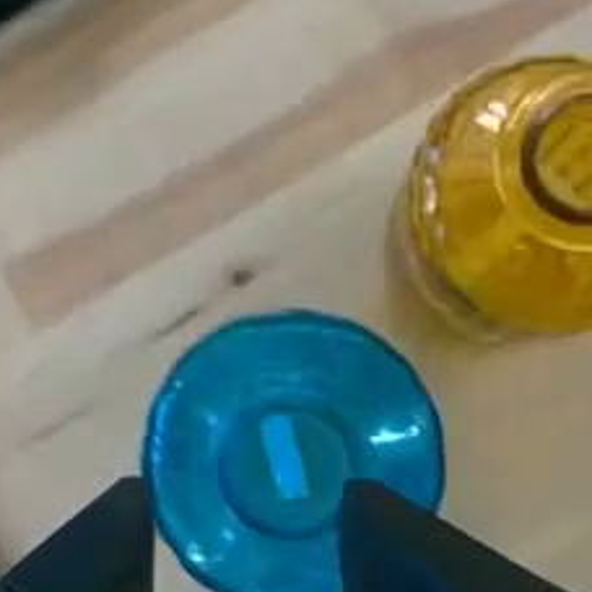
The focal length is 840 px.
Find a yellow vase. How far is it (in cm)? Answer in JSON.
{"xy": [554, 193], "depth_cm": 16.0}
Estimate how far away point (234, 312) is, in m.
0.259
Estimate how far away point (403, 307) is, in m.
0.253
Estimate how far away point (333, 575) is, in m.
0.166
